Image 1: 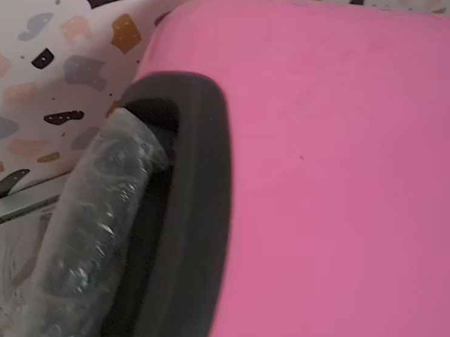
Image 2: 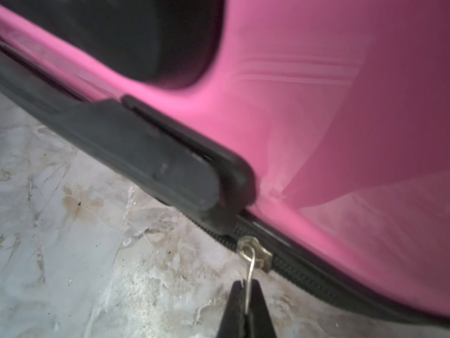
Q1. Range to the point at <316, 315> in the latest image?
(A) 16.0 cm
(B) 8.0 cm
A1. A

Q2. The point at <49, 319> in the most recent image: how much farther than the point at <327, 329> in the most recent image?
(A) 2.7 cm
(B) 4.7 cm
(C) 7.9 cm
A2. B

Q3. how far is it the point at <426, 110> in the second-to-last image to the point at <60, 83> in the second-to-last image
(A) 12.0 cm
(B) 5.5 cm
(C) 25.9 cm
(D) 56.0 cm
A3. C

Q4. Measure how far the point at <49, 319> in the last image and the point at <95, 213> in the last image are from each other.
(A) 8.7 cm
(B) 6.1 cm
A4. A

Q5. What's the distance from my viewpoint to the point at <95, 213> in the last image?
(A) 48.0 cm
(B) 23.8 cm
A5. B

